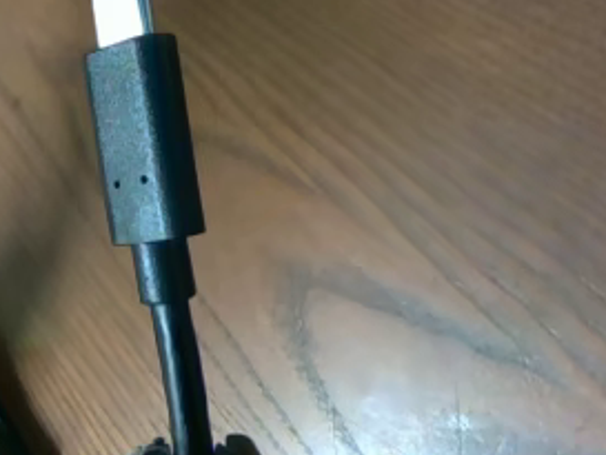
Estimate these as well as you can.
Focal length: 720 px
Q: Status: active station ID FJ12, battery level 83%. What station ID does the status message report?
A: The status message reports station ID FJ12.
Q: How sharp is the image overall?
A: The image is somewhat soft and low in detail.
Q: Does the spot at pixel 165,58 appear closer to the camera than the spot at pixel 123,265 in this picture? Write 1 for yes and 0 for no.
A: 1
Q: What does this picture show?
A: A black cable with a metal-tipped plug lies over a brown wood-grain surface, with dark gripper tips just visible at the bottom edge.
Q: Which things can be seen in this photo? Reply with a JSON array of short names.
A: ["black cable with a connector", "brown wood-grain surface", "dark gripper tips at the bottom edge"]
